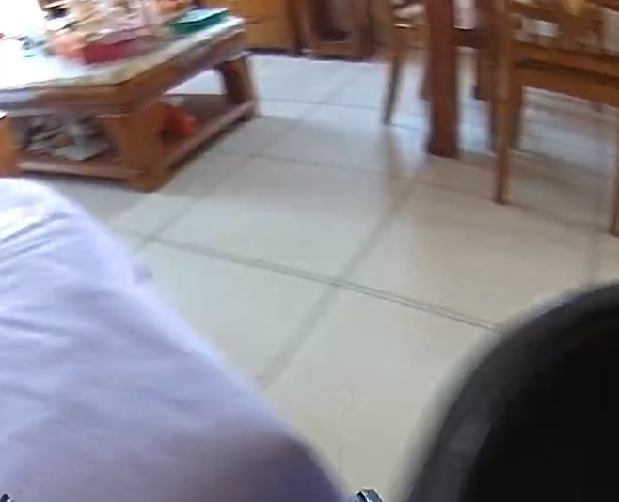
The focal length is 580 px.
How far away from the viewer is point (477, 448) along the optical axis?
0.181 metres

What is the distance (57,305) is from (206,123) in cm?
198.9

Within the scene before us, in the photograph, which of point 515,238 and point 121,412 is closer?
point 121,412

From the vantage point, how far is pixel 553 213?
1655mm

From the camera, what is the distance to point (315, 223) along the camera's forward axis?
1653mm

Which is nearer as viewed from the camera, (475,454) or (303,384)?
(475,454)

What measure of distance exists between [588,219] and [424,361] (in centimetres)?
83.9

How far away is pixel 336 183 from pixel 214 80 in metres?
0.966

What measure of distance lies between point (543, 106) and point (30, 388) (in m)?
2.580

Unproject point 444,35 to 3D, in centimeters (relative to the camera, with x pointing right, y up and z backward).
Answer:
(46.6, 71.4, -180.0)

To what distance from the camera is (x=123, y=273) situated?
28.4cm

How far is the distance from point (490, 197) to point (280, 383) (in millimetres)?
955

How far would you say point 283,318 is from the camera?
1316mm

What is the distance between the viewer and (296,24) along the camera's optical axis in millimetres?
3132

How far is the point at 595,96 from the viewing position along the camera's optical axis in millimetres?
1483

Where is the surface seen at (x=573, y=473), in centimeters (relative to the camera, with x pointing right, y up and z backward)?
(13.0, -9.5, -24.1)

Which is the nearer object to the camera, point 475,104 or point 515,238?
point 515,238

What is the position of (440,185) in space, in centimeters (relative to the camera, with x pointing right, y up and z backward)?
(41.7, 21.4, -181.0)

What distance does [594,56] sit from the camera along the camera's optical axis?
4.847 feet

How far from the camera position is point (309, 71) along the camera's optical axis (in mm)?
2892

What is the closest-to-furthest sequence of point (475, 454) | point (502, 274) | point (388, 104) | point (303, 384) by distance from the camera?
point (475, 454), point (303, 384), point (502, 274), point (388, 104)

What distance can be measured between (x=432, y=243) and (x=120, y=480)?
1.417 m

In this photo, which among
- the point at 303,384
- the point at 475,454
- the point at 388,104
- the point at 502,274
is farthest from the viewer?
the point at 388,104
